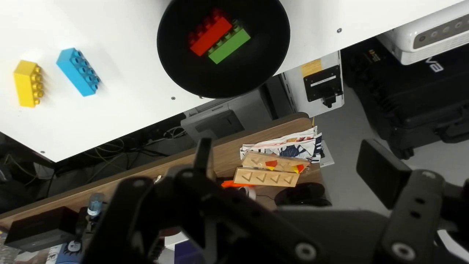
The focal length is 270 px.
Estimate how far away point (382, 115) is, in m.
1.154
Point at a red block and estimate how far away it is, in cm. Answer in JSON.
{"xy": [210, 37], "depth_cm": 36.4}
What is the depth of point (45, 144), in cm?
52.5
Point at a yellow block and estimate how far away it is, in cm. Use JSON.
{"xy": [25, 84], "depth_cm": 38.1}
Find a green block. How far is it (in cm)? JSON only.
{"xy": [230, 46], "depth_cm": 38.0}
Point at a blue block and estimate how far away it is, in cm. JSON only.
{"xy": [78, 73], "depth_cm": 38.1}
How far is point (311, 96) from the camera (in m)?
1.125
